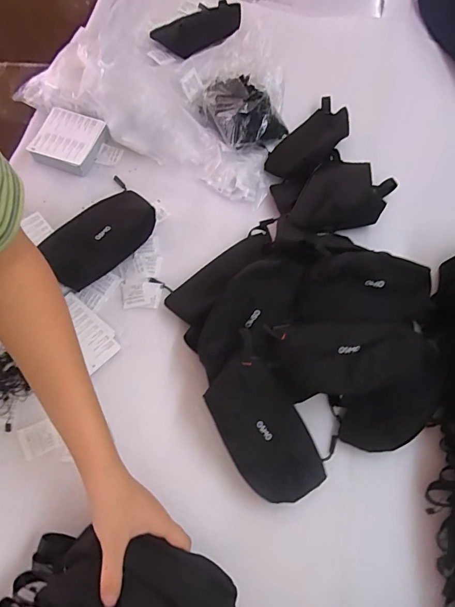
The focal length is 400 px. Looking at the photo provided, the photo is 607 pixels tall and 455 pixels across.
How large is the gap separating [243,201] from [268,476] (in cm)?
42.2

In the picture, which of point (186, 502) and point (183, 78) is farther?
point (183, 78)

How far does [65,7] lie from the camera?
1233 millimetres

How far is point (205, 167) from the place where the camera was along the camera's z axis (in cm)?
64.8

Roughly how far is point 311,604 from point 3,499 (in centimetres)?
38.9

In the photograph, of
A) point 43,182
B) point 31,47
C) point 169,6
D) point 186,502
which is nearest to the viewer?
point 186,502

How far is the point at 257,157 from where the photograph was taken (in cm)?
68.1

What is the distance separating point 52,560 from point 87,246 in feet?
1.26

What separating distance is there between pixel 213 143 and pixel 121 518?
0.55 m

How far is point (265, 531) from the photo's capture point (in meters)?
0.49

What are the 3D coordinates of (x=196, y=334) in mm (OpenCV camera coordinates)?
(-42, 42, 543)

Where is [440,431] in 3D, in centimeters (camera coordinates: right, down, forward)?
(29.3, 17.6, 54.4)

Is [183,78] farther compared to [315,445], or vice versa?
[183,78]

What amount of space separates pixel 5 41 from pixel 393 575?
173.6cm

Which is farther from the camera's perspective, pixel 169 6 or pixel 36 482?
pixel 169 6

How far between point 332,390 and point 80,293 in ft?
1.22

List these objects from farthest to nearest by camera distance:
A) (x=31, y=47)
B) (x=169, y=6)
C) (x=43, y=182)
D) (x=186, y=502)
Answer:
(x=31, y=47)
(x=169, y=6)
(x=43, y=182)
(x=186, y=502)

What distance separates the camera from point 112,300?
1.894ft

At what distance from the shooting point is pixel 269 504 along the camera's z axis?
49.7cm

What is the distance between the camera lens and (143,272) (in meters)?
0.59

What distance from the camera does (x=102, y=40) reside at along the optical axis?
63.1 centimetres

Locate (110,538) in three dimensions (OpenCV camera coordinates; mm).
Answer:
(-110, 220, 372)

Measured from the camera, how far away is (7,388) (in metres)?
0.50
